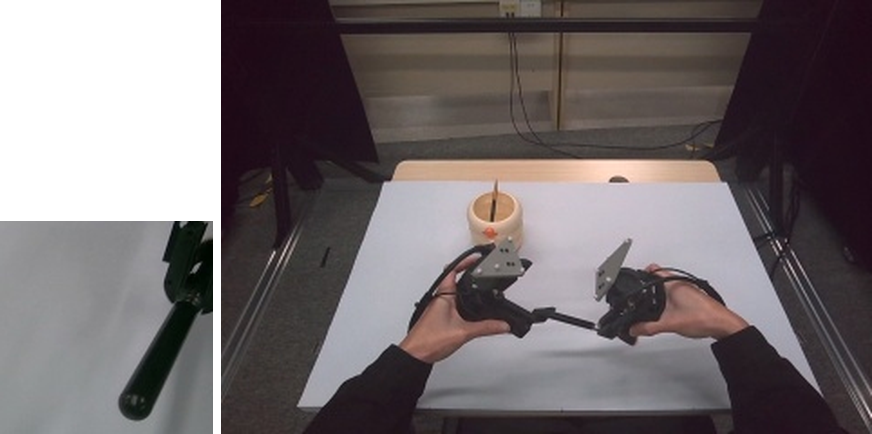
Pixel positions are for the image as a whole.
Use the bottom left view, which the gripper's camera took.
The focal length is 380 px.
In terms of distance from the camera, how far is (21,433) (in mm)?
214

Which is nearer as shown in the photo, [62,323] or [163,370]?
[163,370]

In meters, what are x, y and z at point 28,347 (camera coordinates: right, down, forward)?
(-0.052, 0.013, 0.248)

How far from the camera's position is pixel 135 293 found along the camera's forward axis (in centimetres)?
28.6

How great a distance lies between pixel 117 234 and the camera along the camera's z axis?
32.3 centimetres

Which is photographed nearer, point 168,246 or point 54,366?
point 168,246

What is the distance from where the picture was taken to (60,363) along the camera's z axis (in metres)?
0.244

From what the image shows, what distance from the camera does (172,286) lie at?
205 mm

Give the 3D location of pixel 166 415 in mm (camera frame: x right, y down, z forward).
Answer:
(33, 51, 233)

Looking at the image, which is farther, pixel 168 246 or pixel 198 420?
pixel 198 420

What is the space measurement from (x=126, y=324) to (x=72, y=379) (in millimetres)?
56

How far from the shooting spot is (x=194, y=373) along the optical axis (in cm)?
25.1

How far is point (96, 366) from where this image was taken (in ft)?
0.807

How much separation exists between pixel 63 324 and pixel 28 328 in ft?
0.079

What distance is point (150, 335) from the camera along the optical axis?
266 mm

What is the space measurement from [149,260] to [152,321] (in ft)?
0.196

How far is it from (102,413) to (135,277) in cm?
11.4
